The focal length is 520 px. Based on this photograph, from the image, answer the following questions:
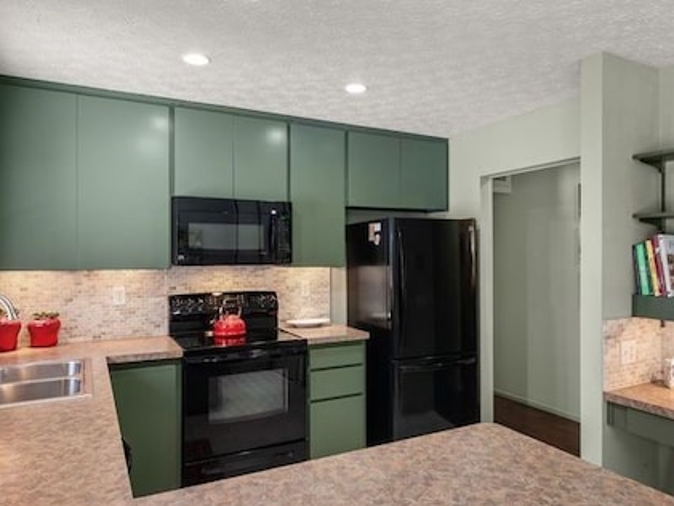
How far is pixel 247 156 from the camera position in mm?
3453

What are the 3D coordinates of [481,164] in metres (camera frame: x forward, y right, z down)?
(3.77, 1.06, -0.65)

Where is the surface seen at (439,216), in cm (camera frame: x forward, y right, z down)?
(429, 86, -30)

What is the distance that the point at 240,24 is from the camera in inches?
85.5

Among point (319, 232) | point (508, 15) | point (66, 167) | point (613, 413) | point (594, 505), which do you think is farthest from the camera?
point (319, 232)

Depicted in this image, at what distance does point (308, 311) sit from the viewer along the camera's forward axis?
391cm

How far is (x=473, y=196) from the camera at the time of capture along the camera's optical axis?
385cm

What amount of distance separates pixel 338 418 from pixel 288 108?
2.01 metres

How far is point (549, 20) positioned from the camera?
203cm

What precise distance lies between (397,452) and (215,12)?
1725mm

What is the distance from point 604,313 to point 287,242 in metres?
1.95

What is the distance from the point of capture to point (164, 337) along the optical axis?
3.43 m

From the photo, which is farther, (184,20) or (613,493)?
(184,20)

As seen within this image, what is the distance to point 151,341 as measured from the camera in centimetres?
327

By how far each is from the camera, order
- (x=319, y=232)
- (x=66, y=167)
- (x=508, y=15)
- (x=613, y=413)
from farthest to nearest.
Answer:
(x=319, y=232), (x=66, y=167), (x=613, y=413), (x=508, y=15)

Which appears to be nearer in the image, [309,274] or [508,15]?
[508,15]

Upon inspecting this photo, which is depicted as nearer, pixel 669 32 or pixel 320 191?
pixel 669 32

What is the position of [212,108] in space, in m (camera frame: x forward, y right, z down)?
(3.35, -0.77, -0.91)

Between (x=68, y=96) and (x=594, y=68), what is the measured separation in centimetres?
278

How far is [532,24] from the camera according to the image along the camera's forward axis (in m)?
2.07

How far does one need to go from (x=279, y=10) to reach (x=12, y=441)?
169 centimetres

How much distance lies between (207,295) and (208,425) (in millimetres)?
900

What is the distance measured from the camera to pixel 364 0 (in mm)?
1931
